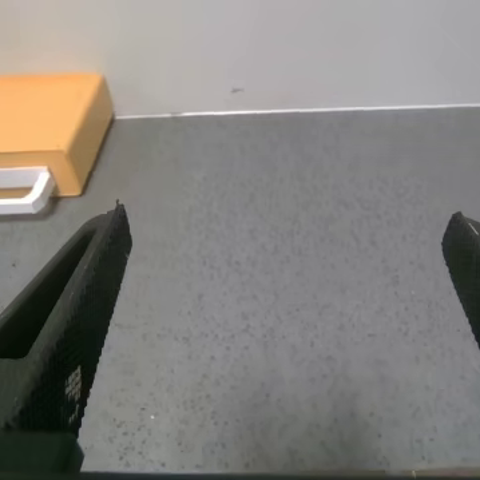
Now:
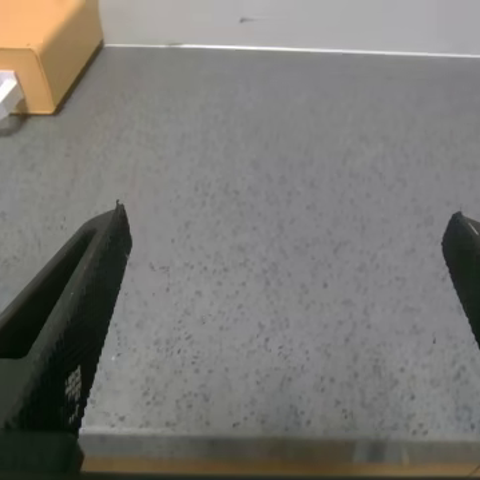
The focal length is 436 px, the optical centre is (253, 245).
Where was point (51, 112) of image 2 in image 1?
[78, 194]
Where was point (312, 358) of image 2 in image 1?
[303, 409]
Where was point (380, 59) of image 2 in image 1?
[358, 114]
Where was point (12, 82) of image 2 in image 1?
[46, 175]
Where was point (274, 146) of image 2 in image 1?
[268, 215]
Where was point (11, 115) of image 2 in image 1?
[47, 203]
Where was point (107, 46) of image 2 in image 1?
[118, 118]
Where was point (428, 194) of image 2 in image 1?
[397, 254]
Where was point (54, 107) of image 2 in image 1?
[80, 189]
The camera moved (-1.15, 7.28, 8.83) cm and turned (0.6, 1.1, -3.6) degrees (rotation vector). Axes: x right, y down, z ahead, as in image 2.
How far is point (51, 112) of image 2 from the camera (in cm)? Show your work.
Same point in image 1: (78, 194)
Lens distortion: small
With the camera's turn undone = (78, 194) rotated by (-0.6, -1.1, 3.6) degrees = (72, 187)
Parallax in y = 187 - 112 = 75 px
Pixels from centre = 187 - 245 = -58 px
Depth = (focal length · move down - pixels from centre · move ahead) / parallax = (436 · 7.28 - (-58) · 8.83) / 75 = (3174.08 - (-512.14)) / 75 = 3686.22 / 75 = 49.1 cm
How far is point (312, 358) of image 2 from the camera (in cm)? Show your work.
Same point in image 1: (303, 409)
Lens distortion: small
With the camera's turn undone = (303, 409) rotated by (-0.6, -1.1, 3.6) degrees = (284, 416)
Parallax in y = 416 - 358 = 58 px
Pixels from centre = 416 - 245 = 171 px
Depth = (focal length · move down - pixels from centre · move ahead) / parallax = (436 · 7.28 - 171 · 8.83) / 58 = (3174.08 - 1509.93) / 58 = 1664.15 / 58 = 28.7 cm
